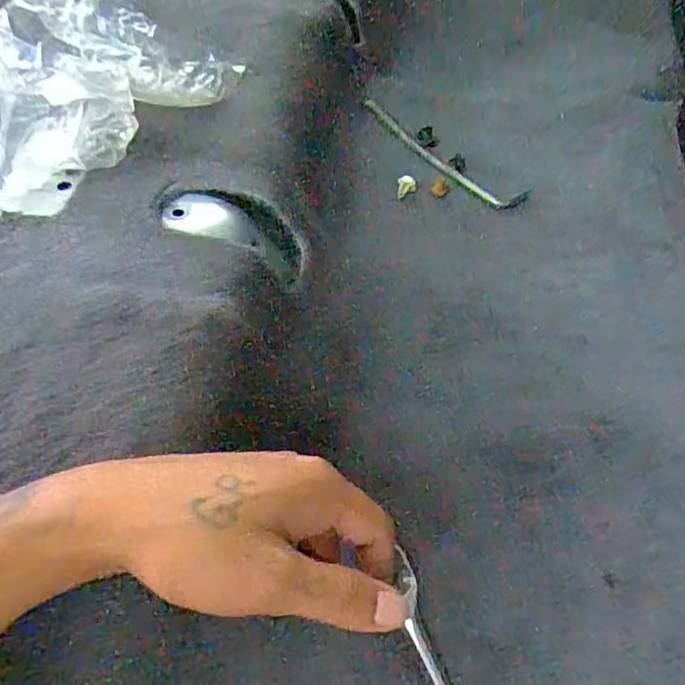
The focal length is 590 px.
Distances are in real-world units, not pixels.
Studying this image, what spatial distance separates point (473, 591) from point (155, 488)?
8.95 inches

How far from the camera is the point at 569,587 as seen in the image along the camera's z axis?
1.197 ft

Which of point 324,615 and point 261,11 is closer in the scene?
point 324,615

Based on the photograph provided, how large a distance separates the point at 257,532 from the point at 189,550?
2.5 centimetres

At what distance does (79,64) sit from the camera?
0.387 meters

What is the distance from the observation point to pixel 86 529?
0.675ft

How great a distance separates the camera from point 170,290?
351mm

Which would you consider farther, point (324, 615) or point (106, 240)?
point (106, 240)

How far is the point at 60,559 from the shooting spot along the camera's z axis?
0.676 ft

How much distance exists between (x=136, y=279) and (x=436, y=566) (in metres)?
0.254

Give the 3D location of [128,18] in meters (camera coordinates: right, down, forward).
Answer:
(-0.149, -0.226, 0.408)

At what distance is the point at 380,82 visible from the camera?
1.528 feet

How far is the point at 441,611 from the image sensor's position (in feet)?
1.148

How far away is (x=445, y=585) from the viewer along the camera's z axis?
0.357m

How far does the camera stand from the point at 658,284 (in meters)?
0.452

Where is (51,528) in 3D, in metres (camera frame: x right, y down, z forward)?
(-0.101, 0.065, 0.204)

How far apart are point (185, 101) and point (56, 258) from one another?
15.7 centimetres

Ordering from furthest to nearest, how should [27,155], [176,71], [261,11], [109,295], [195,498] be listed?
[261,11] > [176,71] > [27,155] > [109,295] > [195,498]

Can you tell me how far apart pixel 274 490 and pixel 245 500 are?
0.041 feet

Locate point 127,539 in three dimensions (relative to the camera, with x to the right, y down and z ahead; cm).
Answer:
(-7.6, 7.0, 20.7)

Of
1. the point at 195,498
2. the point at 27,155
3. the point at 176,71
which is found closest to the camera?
the point at 195,498

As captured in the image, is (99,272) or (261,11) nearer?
(99,272)
